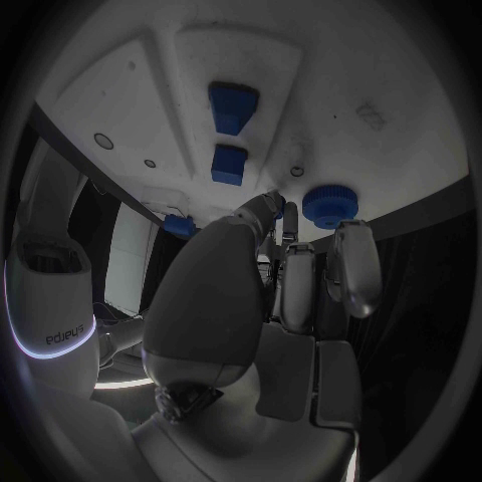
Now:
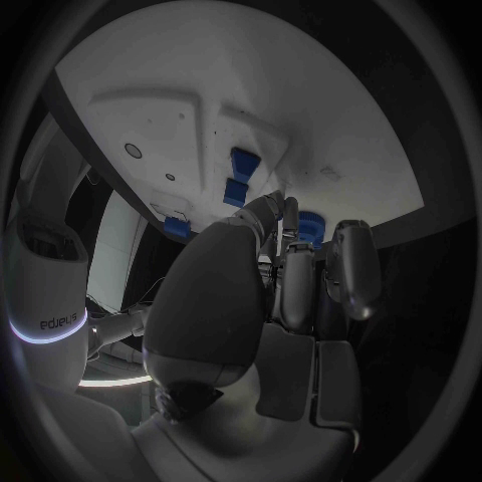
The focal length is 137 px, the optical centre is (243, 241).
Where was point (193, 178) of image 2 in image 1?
[175, 158]
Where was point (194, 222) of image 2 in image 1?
[195, 217]
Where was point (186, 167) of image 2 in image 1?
[161, 143]
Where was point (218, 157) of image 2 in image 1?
[194, 112]
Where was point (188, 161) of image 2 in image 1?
[160, 133]
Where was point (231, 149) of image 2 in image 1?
[208, 87]
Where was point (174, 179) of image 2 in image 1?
[154, 165]
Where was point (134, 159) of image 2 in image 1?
[108, 151]
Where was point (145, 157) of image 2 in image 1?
[116, 146]
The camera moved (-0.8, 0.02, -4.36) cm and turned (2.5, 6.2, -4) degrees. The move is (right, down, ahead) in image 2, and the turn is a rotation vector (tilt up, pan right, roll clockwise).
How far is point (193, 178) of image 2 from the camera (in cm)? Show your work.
Match in image 1: (175, 158)
Lens distortion: too large to triangulate
Depth by eye ≈ 13.4 cm
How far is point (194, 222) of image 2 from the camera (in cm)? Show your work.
Match in image 1: (195, 217)
Lens distortion: small
With the camera's turn undone = (195, 217) rotated by (-2.5, -6.2, 4) degrees = (180, 218)
Parallax in x = 180 − 194 = -14 px
Pixels from centre = 180 − 243 = -63 px
Depth = (focal length × move right − pixels from centre × move ahead) / parallax = (137 × (-0.8) − (-63) × (-4.36)) / (-14) = (-109.6 − 274.68) / (-14) = -384.28 / (-14) = 27.4 cm
